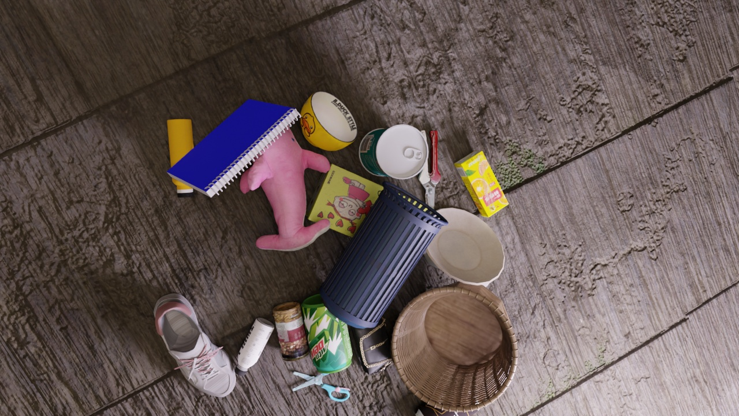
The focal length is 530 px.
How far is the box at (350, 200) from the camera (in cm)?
106.8
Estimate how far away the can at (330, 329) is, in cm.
107.1
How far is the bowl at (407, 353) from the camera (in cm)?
112.1
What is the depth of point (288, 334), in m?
1.039
